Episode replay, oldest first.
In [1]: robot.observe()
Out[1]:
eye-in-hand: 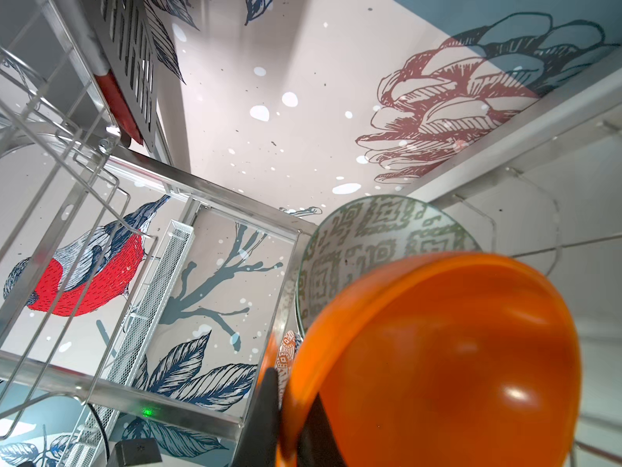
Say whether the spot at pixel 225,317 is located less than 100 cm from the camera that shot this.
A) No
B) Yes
B)
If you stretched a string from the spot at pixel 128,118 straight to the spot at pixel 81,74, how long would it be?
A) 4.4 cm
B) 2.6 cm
A)
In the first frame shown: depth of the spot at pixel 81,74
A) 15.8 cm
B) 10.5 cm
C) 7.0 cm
A)
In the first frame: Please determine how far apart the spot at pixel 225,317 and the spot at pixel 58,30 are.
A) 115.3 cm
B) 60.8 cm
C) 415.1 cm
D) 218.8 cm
B)
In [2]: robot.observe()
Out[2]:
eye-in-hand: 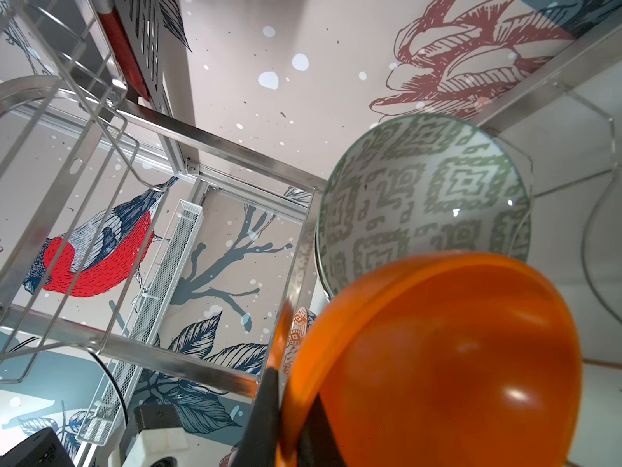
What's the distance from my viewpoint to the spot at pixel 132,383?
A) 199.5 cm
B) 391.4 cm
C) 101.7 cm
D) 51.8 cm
D)
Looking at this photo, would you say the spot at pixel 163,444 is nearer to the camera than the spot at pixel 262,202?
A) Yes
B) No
A)
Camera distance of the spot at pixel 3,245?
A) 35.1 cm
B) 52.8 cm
B)
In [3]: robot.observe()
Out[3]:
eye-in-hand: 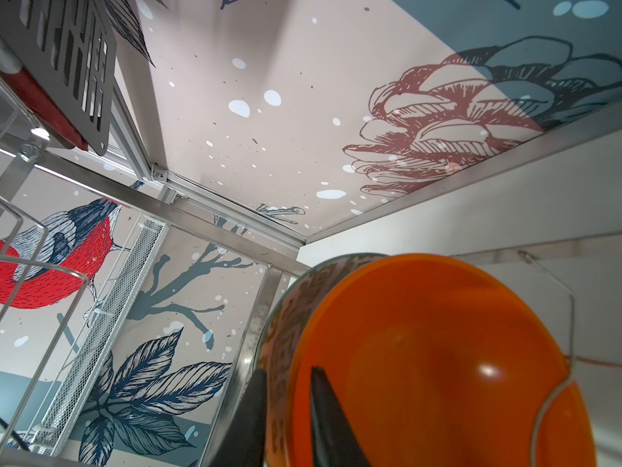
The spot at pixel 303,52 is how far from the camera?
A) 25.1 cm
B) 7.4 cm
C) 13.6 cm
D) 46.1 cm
A)
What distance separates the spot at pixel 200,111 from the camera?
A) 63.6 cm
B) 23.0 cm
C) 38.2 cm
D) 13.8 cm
C)
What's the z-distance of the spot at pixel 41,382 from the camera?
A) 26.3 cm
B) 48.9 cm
B)
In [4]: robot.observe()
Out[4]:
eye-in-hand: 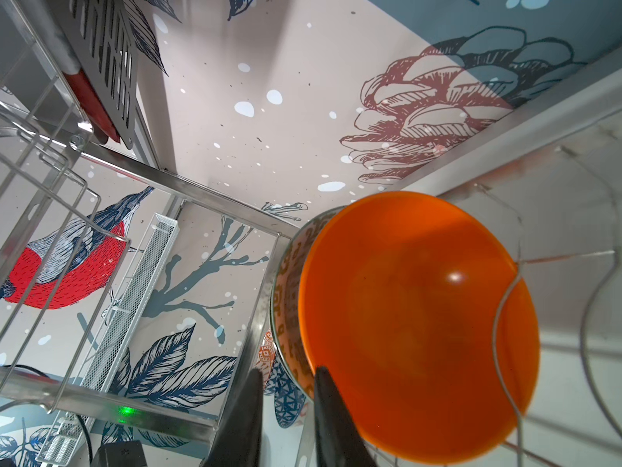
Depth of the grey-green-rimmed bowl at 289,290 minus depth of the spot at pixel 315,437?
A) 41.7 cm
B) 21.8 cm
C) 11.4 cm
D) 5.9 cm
D)
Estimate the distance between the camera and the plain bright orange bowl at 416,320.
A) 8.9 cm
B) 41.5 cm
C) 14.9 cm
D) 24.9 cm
C)
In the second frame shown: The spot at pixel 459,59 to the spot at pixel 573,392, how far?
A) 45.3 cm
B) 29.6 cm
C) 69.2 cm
B)
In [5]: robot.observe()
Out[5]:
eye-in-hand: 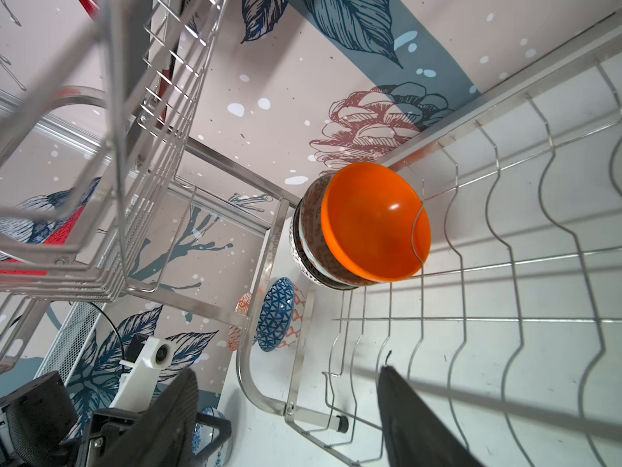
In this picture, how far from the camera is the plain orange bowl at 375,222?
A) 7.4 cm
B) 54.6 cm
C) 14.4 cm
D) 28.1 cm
D)
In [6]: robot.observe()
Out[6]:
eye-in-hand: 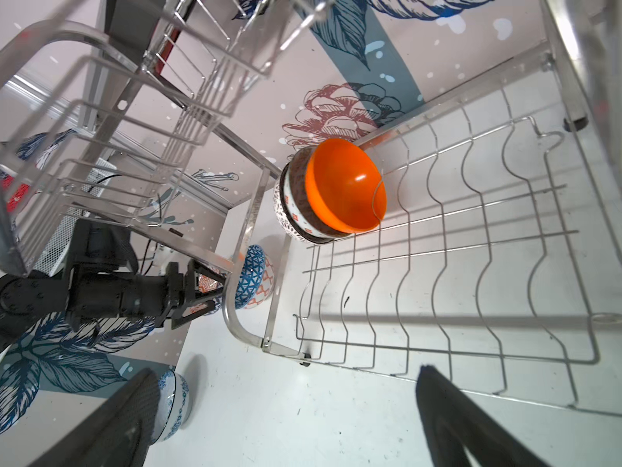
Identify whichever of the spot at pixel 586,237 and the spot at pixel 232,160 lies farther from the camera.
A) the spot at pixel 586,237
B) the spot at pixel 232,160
B)
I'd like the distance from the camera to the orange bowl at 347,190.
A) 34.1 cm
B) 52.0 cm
A)
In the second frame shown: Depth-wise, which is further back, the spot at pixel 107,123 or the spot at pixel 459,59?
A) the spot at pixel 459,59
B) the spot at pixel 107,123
A)
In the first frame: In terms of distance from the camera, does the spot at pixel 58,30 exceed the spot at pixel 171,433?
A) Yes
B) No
B)
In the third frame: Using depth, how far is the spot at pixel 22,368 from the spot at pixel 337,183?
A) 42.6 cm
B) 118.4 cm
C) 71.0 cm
C)
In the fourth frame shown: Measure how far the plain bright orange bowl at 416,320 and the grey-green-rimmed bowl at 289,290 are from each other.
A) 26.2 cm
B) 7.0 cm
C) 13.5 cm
B)
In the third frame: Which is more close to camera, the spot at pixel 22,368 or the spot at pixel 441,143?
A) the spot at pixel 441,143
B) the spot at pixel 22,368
A)
